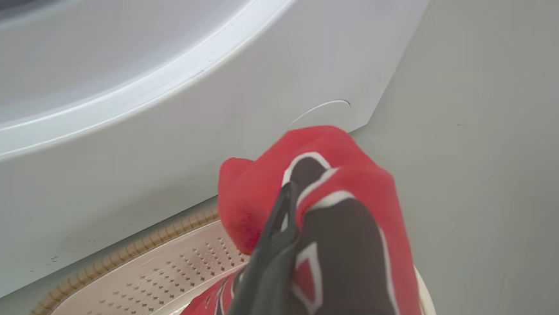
Estimate how far the spot at pixel column 113, row 46 lies from the spot at pixel column 507, row 125 in the physical scene. Tell me briefly.
roughly 0.573 m
Which sits in front relative to the camera, the spot at pixel column 113, row 46 or the spot at pixel column 466, row 125? Answer in a sentence.
That would be the spot at pixel column 113, row 46.
Judging by depth only, is the spot at pixel column 533, row 134 nearer to the viewer than the spot at pixel column 364, row 12?
nope
Estimate depth: the spot at pixel column 298, row 78. Tell me briefly.
0.283 m or so.
The spot at pixel column 112, row 277 — depth? Answer in a sentence.
It's 0.279 m away.
How far into the scene is the spot at pixel column 507, row 125, counting from the camera? Answer in a sentence.
The depth is 0.505 m.
